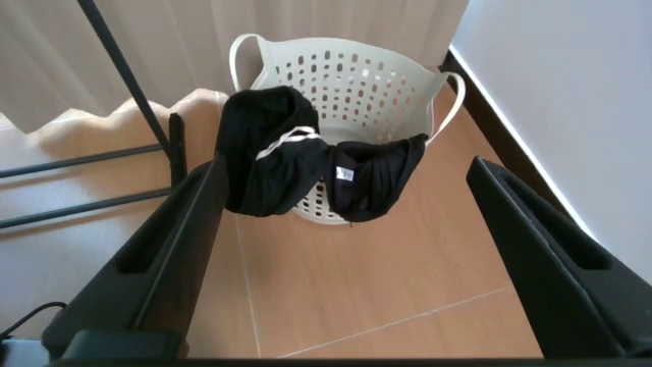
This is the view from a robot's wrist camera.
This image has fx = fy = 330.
Prompt: Of the point at [398, 339] and the point at [422, 161], which is a longer way from the camera?
Response: Looks like the point at [422, 161].

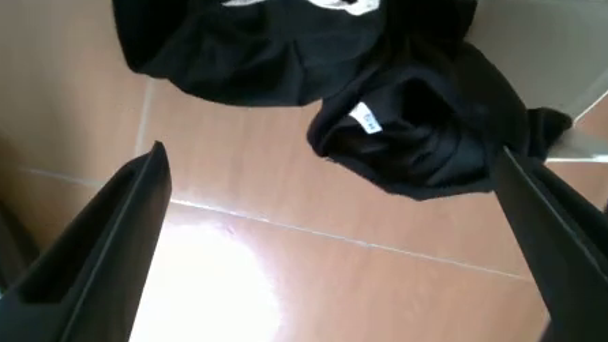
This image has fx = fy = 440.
Prompt: Of the point at [356, 19] and the point at [199, 316], which is a longer way from the camera?
Response: Looks like the point at [199, 316].

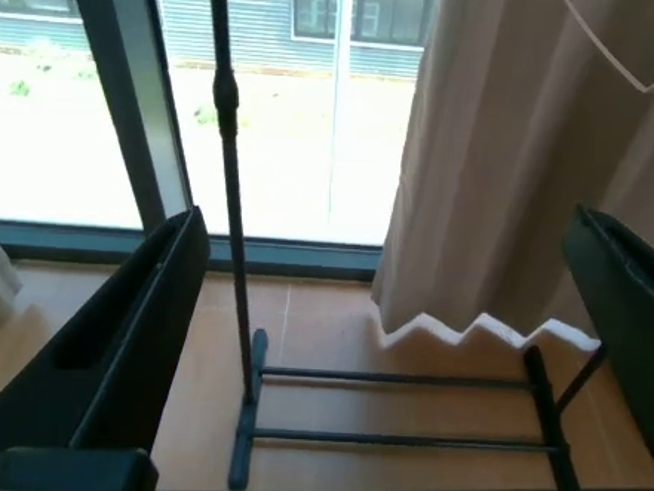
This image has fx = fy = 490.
Prompt: Of the point at [46, 178] and the point at [165, 80], which is a longer way from the camera?
Response: Looks like the point at [46, 178].

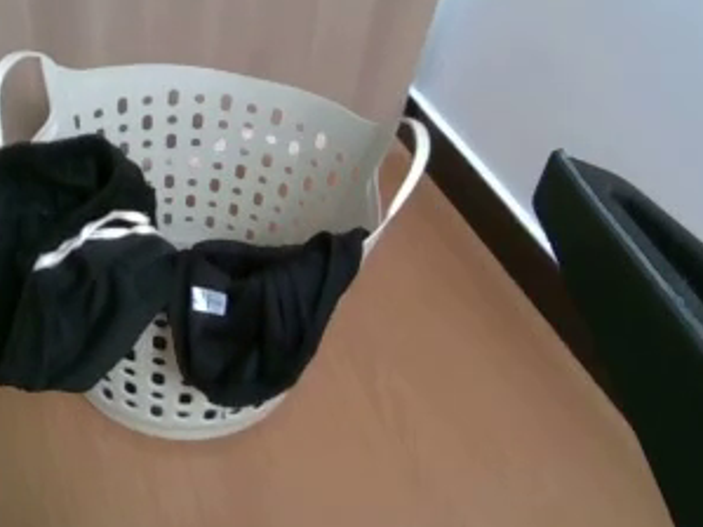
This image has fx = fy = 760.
Prompt: Of the point at [530, 19] and the point at [320, 445], which is a longer way from the camera?
Response: Looks like the point at [530, 19].

